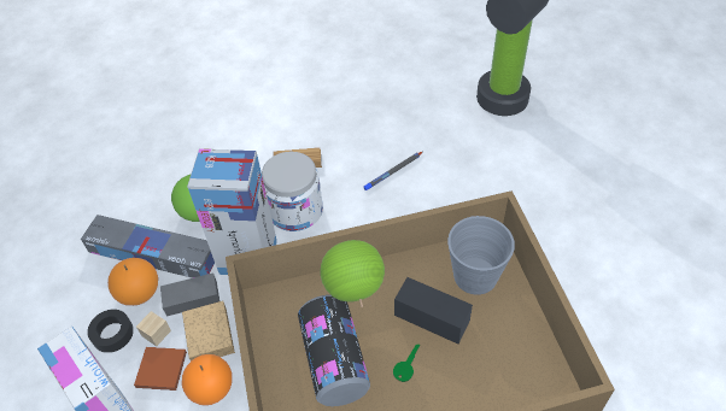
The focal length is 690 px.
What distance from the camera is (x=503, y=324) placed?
91.3 centimetres

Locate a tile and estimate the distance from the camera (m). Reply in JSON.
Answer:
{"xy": [160, 368], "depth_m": 0.887}

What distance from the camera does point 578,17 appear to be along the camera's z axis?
51.58 inches

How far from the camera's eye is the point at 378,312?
0.931 meters

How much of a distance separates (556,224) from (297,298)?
391 mm

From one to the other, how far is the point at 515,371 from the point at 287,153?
1.406 feet

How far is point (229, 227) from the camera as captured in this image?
0.886 metres

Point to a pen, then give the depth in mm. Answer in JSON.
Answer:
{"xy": [392, 171], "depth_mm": 1077}

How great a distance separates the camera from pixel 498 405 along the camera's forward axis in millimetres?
846

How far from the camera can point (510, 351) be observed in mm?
889

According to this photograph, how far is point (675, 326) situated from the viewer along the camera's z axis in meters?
0.905

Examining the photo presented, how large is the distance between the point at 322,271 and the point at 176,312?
0.752 feet

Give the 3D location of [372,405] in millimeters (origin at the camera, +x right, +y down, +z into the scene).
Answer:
(11, 244, 853)

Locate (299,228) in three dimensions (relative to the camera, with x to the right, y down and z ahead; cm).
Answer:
(-9.2, 3.3, 101.1)

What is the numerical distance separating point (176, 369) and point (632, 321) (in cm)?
59.4

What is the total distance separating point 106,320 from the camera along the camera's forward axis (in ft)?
3.045

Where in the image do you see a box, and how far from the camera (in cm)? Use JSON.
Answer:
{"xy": [148, 246], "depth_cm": 97.2}
